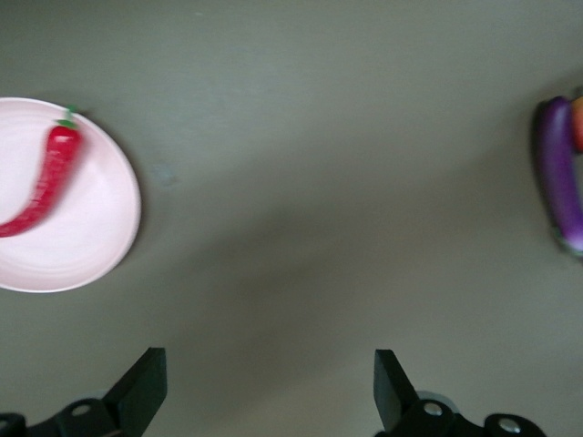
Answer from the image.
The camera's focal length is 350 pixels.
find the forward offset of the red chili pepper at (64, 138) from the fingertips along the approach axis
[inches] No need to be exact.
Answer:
7
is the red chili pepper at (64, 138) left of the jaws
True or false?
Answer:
true
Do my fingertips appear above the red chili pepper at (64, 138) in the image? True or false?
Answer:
false
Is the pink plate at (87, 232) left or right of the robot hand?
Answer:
left
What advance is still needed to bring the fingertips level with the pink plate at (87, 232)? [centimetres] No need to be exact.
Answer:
23
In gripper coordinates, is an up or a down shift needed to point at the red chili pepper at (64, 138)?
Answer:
up
